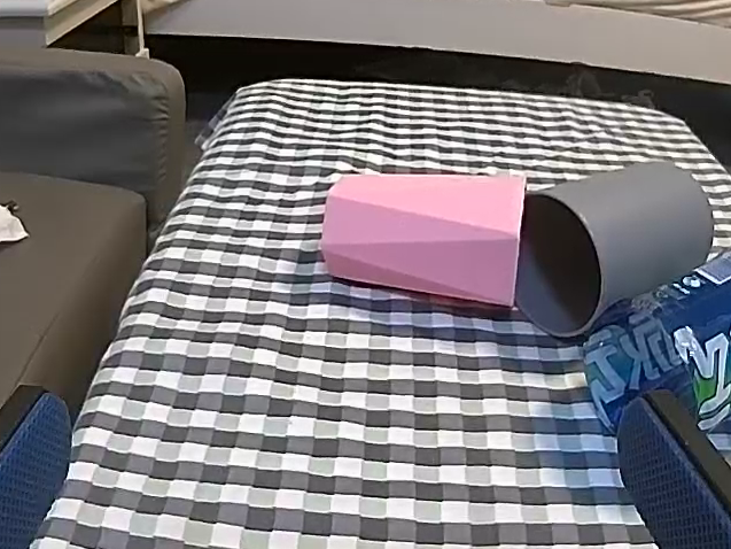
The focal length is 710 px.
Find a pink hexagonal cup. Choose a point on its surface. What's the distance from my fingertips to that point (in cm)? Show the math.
Where the fingertips would meet: at (341, 382), depth ≈ 13.1 cm
Pink hexagonal cup: at (422, 233), depth ≈ 32.9 cm
Ahead = object depth − fingertip depth = 32.9 − 13.1 = 19.8 cm
Right of the fingertips ≈ 3.8 cm
Down from the fingertips ≈ -1.8 cm
Distance = √(ahead² + right² + down²) = √(19.8² + 3.8² + (-1.8)²) = 20.2 cm
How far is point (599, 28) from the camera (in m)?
1.449
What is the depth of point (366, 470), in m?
0.258
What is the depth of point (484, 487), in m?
0.251
